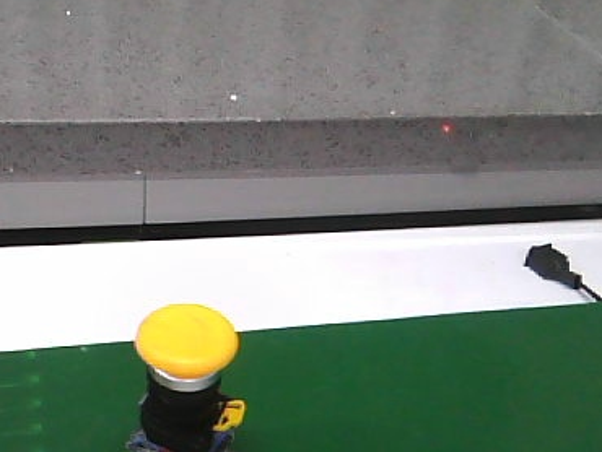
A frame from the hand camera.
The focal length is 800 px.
width of the yellow button, in centimeters? Number only. -> 3.7
